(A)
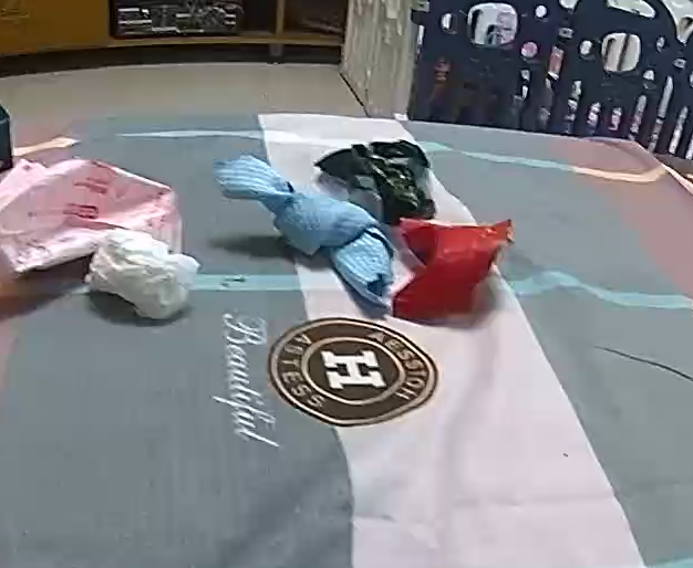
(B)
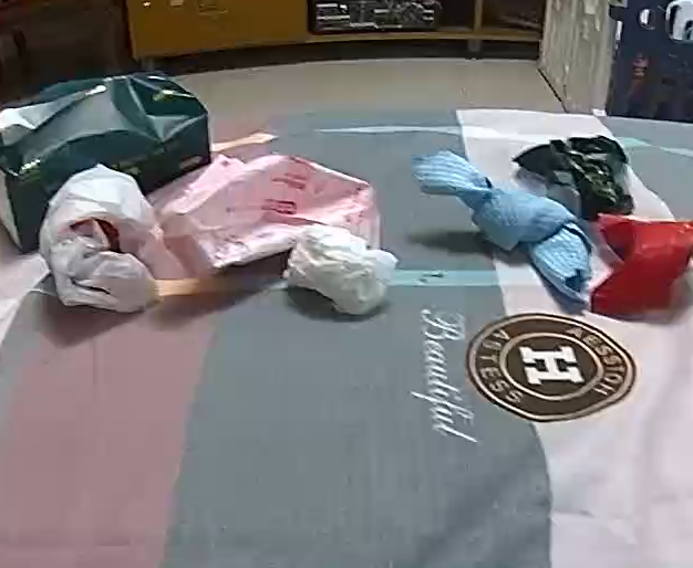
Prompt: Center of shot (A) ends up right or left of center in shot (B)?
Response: Right

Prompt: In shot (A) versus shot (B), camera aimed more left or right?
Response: Right

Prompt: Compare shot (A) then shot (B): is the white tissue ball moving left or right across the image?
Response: Right

